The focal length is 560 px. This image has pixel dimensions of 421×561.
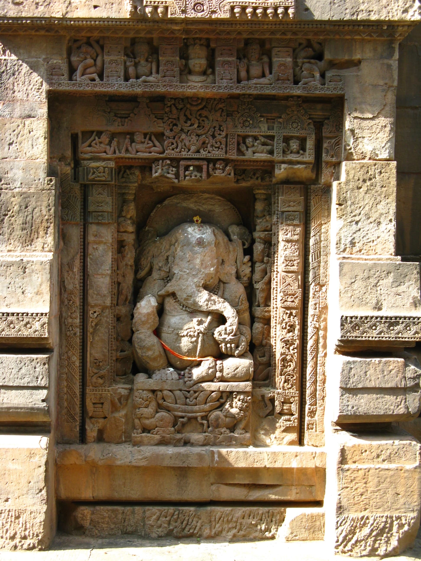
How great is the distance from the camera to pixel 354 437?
475 cm

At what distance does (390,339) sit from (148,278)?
230 cm

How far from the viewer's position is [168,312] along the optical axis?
17.4ft

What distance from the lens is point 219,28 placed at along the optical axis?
4598 millimetres

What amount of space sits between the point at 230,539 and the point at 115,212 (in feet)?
10.2

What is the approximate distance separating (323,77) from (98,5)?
6.40 feet

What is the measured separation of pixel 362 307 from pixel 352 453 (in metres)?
1.22

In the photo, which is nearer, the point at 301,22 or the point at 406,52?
the point at 301,22

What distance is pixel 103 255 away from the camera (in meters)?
5.04

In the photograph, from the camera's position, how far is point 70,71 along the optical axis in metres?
4.76

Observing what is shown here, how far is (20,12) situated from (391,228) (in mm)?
3505

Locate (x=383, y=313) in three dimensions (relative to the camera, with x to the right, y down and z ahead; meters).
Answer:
(1.43, 0.28, 4.64)

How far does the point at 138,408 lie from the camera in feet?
16.5

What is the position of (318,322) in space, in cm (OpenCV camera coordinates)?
(98, 38, 508)

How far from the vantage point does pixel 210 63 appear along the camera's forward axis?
15.9 feet

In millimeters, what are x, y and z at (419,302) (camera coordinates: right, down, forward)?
(1740, 179, 4664)

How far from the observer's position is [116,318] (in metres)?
5.24

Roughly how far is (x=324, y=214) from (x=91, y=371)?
8.33ft

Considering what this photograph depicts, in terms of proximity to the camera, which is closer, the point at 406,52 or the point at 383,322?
the point at 383,322

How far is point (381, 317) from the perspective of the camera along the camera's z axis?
15.1 ft
